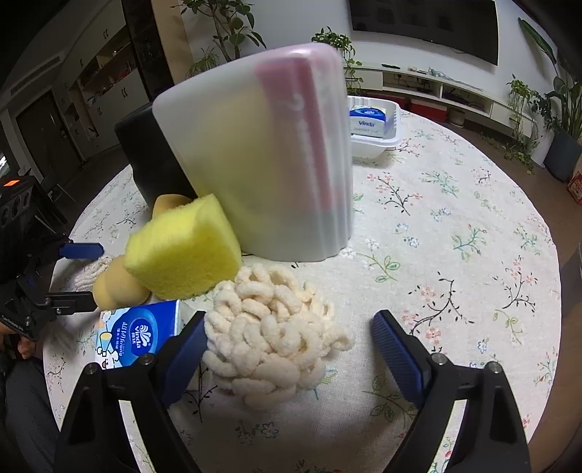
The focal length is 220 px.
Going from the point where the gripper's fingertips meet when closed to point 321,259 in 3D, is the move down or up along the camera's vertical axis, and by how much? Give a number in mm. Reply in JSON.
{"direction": "up", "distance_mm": 32}

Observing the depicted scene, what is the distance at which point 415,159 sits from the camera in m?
0.21

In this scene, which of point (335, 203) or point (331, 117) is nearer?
point (331, 117)

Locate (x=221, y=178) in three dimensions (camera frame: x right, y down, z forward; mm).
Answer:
(-37, -40, 110)

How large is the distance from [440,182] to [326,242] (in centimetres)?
15.5

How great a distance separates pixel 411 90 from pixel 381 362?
200.3 centimetres

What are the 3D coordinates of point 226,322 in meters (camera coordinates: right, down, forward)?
(-0.032, 0.034, 0.103)

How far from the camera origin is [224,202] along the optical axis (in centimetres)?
12.3

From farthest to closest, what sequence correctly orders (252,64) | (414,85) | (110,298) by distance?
(414,85), (110,298), (252,64)

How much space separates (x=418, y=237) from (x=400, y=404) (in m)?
0.12

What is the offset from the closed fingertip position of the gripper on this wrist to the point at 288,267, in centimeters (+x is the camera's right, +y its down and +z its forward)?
(-0.3, -2.7, 2.0)

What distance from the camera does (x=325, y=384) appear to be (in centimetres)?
10.1

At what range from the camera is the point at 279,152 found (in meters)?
0.09

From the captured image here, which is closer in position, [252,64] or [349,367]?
[252,64]

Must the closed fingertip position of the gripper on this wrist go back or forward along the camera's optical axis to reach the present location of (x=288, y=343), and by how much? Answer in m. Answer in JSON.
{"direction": "back", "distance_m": 0.039}

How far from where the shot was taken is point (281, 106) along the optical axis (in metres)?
0.08

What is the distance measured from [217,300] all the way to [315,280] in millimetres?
62

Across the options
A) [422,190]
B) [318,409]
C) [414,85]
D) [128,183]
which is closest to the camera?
[318,409]

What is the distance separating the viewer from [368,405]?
90 millimetres

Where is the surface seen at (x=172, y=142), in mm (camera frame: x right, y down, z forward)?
(-67, -62, 101)

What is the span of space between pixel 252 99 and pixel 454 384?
5.13 inches

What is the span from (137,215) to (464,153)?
437 mm

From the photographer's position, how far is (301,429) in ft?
0.29

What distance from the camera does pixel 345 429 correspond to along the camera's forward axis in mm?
84

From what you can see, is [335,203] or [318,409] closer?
[318,409]

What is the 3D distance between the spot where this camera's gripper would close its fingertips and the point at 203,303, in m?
0.06

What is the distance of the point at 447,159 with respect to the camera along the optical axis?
0.21 meters
